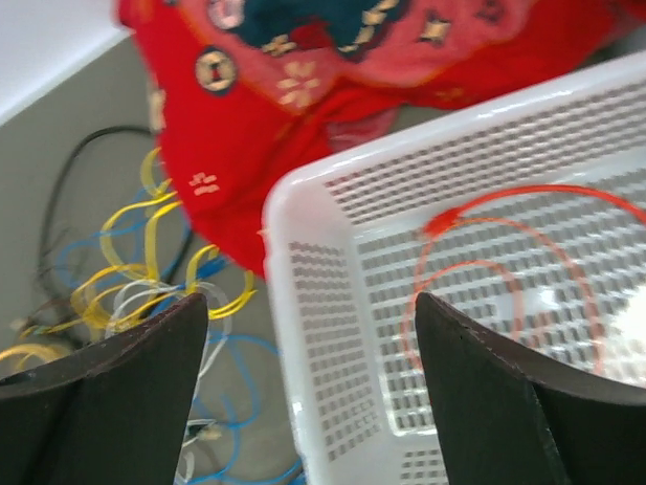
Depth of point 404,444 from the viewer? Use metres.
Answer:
Approx. 0.343 meters
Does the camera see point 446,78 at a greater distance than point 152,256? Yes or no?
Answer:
No
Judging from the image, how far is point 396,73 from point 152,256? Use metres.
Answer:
Approx. 0.322 meters
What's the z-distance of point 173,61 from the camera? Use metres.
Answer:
Approx. 0.349 meters
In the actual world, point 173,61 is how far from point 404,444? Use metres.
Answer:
Approx. 0.381 meters
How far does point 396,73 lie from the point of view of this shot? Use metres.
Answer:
Approx. 0.346 meters
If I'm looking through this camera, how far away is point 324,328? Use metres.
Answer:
Approx. 0.325 meters
